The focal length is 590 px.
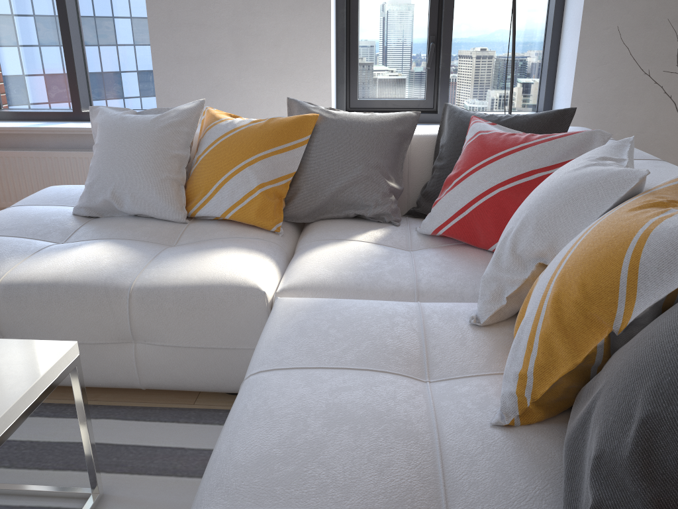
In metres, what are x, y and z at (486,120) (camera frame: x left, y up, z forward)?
(-0.54, 0.49, 2.14)

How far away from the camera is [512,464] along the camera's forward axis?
3.15 feet

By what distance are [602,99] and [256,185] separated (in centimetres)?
208

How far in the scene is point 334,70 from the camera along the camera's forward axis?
3.38 meters

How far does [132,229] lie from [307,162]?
70cm

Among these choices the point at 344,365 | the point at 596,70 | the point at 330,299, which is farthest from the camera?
the point at 596,70

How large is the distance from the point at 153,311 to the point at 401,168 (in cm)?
111

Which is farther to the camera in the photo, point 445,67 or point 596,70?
point 445,67

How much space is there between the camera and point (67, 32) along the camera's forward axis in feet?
11.7

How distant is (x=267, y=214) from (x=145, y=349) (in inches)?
25.9

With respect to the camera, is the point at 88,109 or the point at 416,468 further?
the point at 88,109

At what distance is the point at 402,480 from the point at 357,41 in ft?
10.1

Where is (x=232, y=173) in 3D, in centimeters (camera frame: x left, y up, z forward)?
(39, 30, 217)

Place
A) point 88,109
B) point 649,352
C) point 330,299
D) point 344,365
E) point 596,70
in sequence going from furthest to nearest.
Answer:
1. point 88,109
2. point 596,70
3. point 330,299
4. point 344,365
5. point 649,352

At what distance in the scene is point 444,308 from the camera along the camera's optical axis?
1.51m

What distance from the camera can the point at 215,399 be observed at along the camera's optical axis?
1.89 meters

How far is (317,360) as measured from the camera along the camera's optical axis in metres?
1.29

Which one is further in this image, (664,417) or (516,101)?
(516,101)

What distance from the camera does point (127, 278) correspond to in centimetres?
176

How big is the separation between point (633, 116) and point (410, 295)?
2.23m

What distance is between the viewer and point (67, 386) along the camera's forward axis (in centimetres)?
196

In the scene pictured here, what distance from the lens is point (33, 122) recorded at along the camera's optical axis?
3678mm

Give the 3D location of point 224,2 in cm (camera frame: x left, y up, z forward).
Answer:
(61, 134, 313)
